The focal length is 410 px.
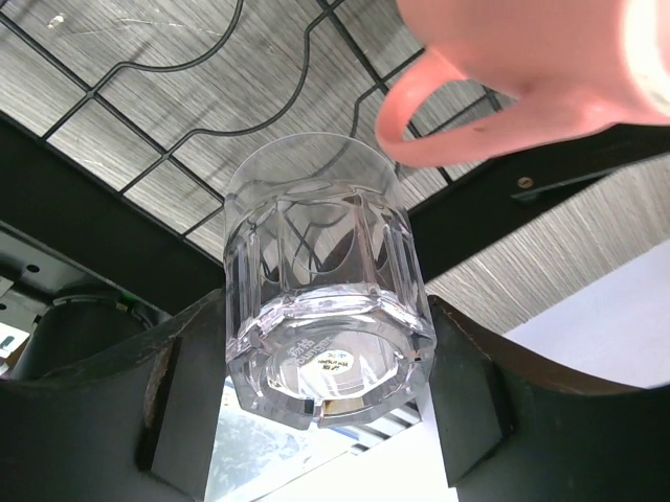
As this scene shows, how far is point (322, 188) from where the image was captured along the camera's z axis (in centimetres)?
14.0

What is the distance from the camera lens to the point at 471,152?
4.41 inches

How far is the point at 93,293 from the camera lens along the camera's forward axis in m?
0.24

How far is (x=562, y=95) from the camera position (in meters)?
0.09

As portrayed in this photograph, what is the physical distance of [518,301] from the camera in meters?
0.32

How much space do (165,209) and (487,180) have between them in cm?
16.8

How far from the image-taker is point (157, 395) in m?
0.08

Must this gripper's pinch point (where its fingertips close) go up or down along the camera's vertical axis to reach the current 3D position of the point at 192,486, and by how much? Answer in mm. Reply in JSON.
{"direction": "down", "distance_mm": 42}

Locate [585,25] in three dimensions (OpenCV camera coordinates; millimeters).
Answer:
(45, -41, 74)

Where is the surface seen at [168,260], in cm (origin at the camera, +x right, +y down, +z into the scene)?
(-8.1, 0.5, 19.5)

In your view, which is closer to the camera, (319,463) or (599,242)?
(599,242)

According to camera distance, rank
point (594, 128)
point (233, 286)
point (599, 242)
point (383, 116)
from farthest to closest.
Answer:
point (599, 242) → point (383, 116) → point (233, 286) → point (594, 128)

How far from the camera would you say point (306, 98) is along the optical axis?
0.633 ft

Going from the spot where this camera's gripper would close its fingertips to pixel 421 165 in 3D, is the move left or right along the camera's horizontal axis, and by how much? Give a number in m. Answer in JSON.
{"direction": "right", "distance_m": 0.031}

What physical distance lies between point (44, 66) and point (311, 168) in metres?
0.13

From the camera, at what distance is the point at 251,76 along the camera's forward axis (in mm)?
186

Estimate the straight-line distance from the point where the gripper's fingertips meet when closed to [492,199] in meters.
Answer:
0.10

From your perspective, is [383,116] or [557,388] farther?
[383,116]

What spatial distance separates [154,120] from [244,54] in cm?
5.3

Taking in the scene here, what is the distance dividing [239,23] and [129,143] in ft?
0.26

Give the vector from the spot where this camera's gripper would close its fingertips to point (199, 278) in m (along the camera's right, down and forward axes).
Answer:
(-0.067, -0.004, 0.058)

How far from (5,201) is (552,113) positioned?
17.6 centimetres

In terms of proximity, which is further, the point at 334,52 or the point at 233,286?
the point at 334,52

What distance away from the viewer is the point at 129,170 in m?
0.21

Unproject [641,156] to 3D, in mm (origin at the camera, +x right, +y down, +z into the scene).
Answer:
(113, -35, 150)

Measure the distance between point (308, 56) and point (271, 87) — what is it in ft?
0.10

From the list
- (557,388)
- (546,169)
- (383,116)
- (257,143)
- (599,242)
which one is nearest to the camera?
(557,388)
